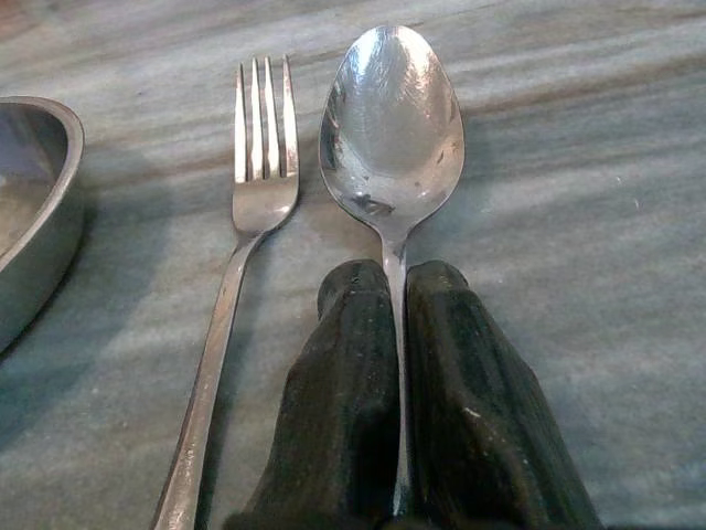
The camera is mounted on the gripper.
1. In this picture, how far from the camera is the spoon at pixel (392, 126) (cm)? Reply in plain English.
The spoon at pixel (392, 126) is at a depth of 12.9 cm.
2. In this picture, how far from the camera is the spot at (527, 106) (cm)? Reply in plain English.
The spot at (527, 106) is at a depth of 15.2 cm.
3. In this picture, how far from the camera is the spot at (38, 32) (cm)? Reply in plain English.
The spot at (38, 32) is at a depth of 32.3 cm.
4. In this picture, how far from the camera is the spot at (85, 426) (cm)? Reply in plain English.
The spot at (85, 426) is at a depth of 10.5 cm.
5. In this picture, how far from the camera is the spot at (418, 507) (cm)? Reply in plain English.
The spot at (418, 507) is at a depth of 7.2 cm.
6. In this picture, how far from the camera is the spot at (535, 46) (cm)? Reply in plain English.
The spot at (535, 46) is at a depth of 17.7 cm.
